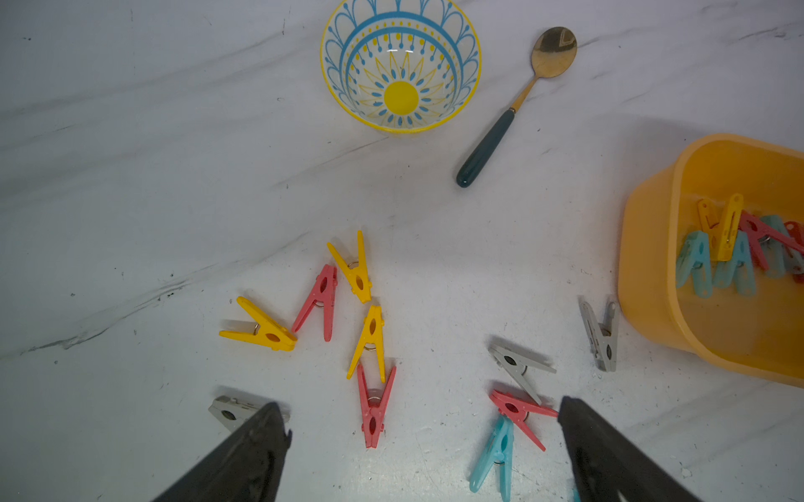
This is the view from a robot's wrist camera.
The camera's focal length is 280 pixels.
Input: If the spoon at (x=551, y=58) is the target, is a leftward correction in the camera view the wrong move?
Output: yes
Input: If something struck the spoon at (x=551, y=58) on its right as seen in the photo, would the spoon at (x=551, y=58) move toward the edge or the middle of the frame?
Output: the middle
